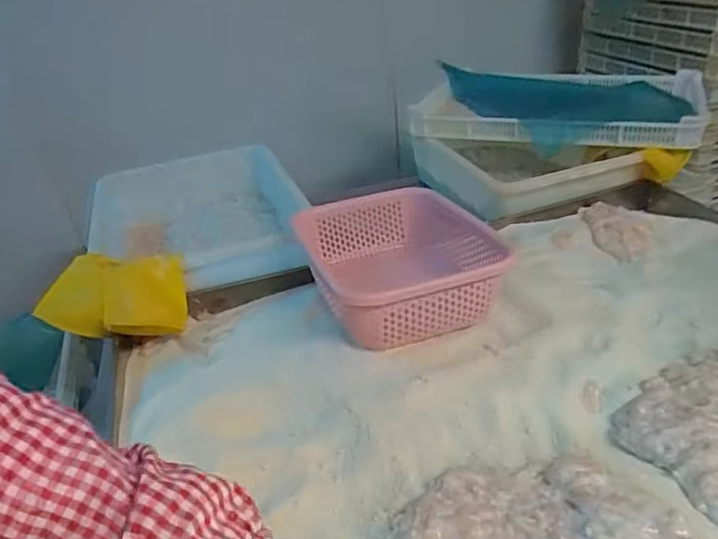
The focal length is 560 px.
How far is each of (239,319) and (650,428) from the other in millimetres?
525

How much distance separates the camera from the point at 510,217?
0.99 metres

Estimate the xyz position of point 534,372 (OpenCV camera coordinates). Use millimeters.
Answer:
(204, 120, 653)

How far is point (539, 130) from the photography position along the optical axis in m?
1.07

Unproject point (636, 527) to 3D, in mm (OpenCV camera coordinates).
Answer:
(223, 208, 452)

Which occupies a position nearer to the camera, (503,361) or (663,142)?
(503,361)

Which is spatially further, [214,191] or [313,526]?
[214,191]

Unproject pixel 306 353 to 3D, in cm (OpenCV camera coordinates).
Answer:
(-6.7, 10.6, 70.6)

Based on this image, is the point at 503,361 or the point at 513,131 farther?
the point at 513,131

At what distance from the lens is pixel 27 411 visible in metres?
0.33

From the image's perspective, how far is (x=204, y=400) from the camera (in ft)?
2.22

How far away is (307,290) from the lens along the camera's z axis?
2.732 feet

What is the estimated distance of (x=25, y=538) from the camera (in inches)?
12.13

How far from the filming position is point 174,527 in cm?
30.6

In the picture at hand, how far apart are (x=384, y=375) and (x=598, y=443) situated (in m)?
0.24

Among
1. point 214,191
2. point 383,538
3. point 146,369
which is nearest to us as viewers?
point 383,538

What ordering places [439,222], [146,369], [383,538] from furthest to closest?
[439,222] > [146,369] > [383,538]

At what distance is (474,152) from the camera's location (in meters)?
1.20

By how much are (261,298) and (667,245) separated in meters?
0.63

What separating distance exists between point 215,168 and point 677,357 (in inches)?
30.34

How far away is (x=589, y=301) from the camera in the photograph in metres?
0.74

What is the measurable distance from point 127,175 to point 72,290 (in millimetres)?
326

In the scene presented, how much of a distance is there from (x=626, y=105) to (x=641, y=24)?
46.9 centimetres
